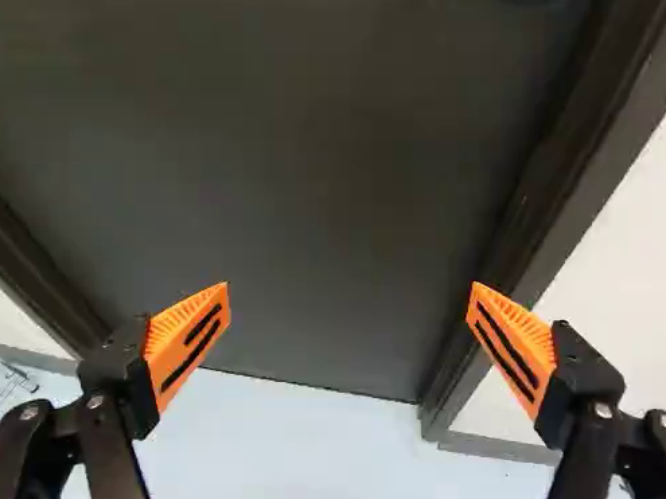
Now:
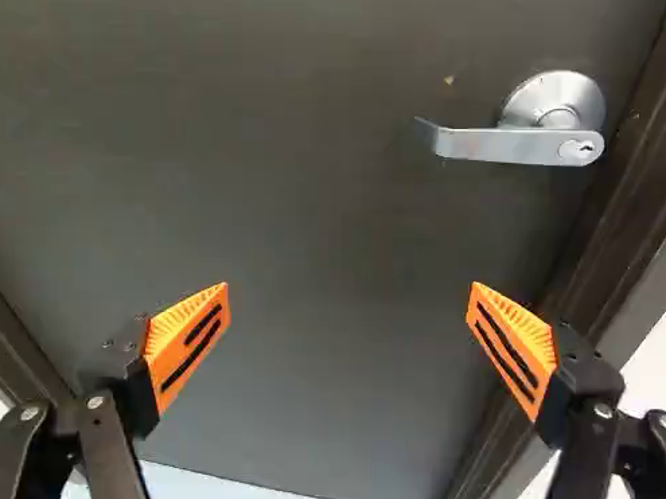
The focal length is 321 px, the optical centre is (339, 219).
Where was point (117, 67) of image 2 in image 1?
out of view
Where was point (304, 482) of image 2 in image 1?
[301, 370]
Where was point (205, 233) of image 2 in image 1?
[188, 103]
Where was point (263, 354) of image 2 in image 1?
[255, 239]
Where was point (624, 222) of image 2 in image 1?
[614, 52]
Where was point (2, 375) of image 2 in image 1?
[5, 271]
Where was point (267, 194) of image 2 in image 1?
[249, 50]
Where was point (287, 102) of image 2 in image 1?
out of view
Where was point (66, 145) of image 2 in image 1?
[37, 3]
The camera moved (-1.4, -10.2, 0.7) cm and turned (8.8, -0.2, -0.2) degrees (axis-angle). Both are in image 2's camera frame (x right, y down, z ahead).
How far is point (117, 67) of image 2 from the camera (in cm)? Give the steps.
Match in image 1: out of view, so can't triangulate
Depth by eye ~ 32.7 cm
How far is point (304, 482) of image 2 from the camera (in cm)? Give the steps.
Match in image 1: (301, 370)
Lens distortion: small
Without the rotation = (301, 370) rotated by (-8.8, 0.2, 0.2) degrees = (298, 435)
Disparity in y = 435 - 482 = -47 px
Pixels from centre = 435 - 219 = 216 px
Depth = (focal length * move down - pixels from centre * move ahead) / disparity = (321 * (-10.2) - 216 * 0.7) / (-47) = (-3274.2 - 151.2) / (-47) = -3425.4 / (-47) = 72.9 cm
